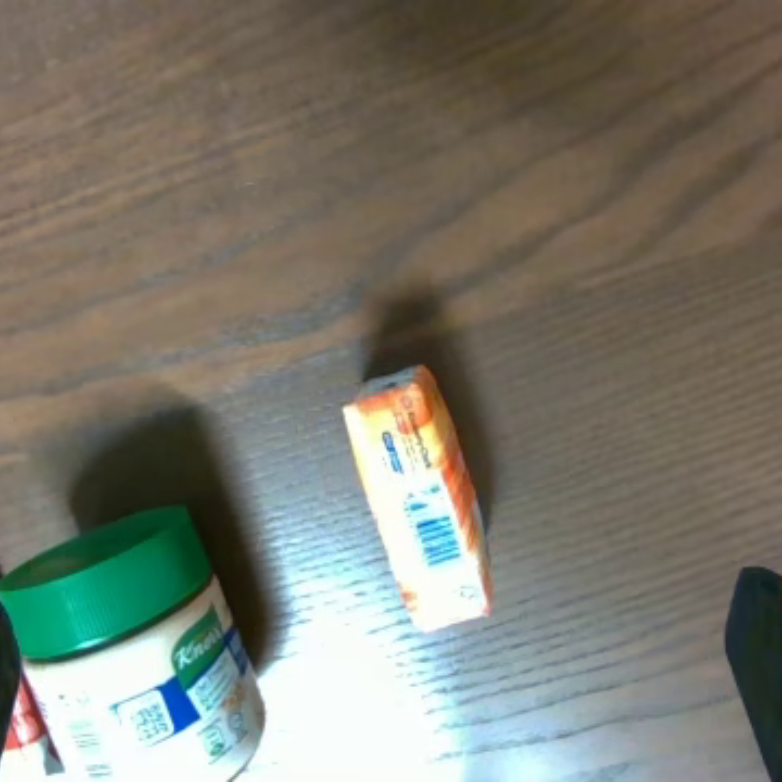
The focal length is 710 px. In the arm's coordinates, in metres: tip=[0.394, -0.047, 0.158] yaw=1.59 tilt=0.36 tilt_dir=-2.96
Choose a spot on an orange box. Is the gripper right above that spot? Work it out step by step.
Orange box: at (411, 465)
Going straight down, the gripper lands at: (379, 478)
Gap right in the image ≈ 0.009 m
Gap up in the image ≈ 0.004 m
Image right, in the arm's axes = (cos(yaw), sin(yaw)) = (cos(1.59), sin(1.59)) = (-0.019, 1.000)
Image up, in the arm's axes = (-sin(yaw), cos(yaw)) = (-1.000, -0.019)
Move = gap right × image right + gap up × image up = 0.009 × (-0.019, 1.000) + 0.004 × (-1.000, -0.019) = (-0.004, 0.009) m
Goal = tip + move = (0.394, -0.047) + (-0.004, 0.009) = (0.390, -0.038) m
Distance to move = √((-0.004)² + 0.009²) = 0.010 m
Lined up (within 0.02 m)? 0.010 < 0.02, so yes
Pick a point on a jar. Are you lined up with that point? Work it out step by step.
Jar: at (135, 663)
Going straight down, the gripper lands at: (379, 478)
Gap right in the image ≈ -0.071 m
Gap up in the image ≈ -0.057 m
Image right, in the arm's axes = (cos(yaw), sin(yaw)) = (cos(1.59), sin(1.59)) = (-0.019, 1.000)
Image up, in the arm's axes = (-sin(yaw), cos(yaw)) = (-1.000, -0.019)
Move = gap right × image right + gap up × image up = -0.071 × (-0.019, 1.000) + (-0.057) × (-1.000, -0.019) = (0.058, -0.070) m
Goal = tip + move = (0.394, -0.047) + (0.058, -0.070) = (0.452, -0.117) m
Distance to move = √(0.058² + (-0.070)²) = 0.091 m
Lined up (within 0.02 m)? 0.091 ≥ 0.02, so no
